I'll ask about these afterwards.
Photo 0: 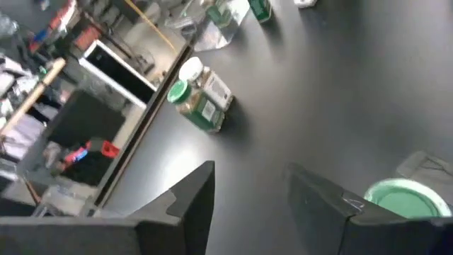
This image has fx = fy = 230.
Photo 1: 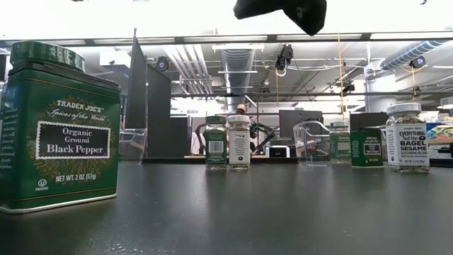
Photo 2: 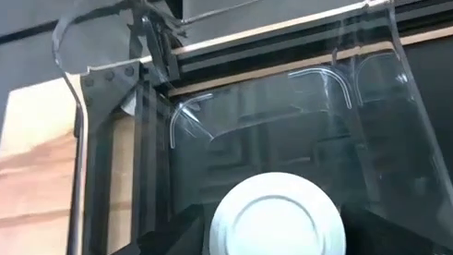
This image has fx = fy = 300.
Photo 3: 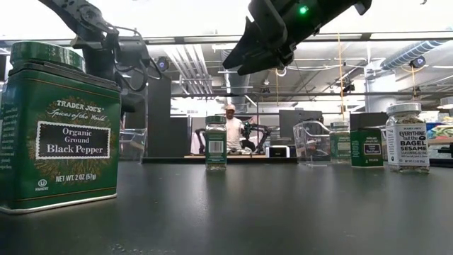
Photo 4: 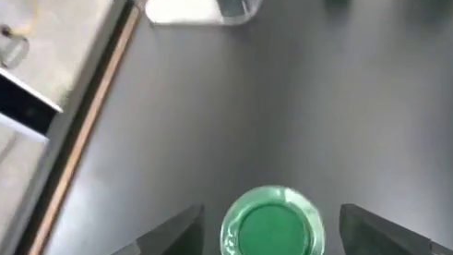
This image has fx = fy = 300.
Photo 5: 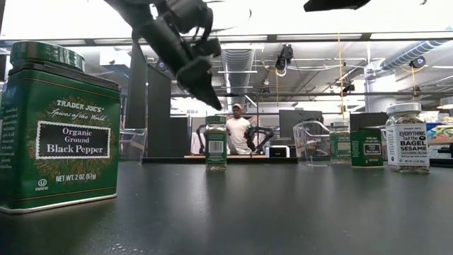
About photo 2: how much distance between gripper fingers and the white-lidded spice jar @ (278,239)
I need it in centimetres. Around 2.4 cm.
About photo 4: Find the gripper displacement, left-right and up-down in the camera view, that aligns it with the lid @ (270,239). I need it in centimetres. Left: 0.0 cm, down: 1.5 cm.
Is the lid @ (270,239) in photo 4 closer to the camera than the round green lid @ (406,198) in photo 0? Yes.
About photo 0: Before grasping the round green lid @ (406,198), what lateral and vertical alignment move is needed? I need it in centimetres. Right: 10.1 cm, down: 3.4 cm.
